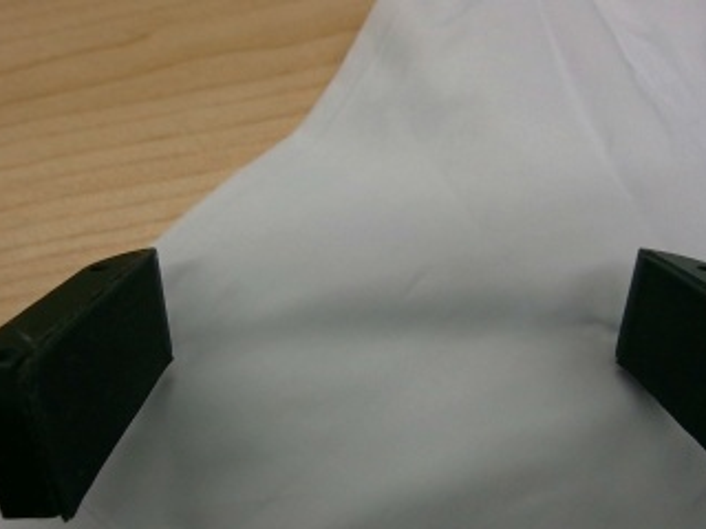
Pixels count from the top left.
ok so the spot at pixel <215, 219> and the spot at pixel <122, 261>, which one is further away from the camera in this shot

The spot at pixel <215, 219> lies farther out.

What is the distance between the camera and the spot at pixel <261, 230>?

About 11.4 centimetres from the camera.

Given 18 centimetres, is the spot at pixel <384, 393> nearer the camera than that?

yes

How far does the spot at pixel <254, 490> sit from the spot at pixel <215, 219>?

Roughly 6.1 centimetres in a straight line.

In this picture, how far from the camera is the spot at pixel <365, 146>?

Maybe 12.4 centimetres.

what is distance of the spot at pixel <254, 490> to the camera

9.0 centimetres or so.

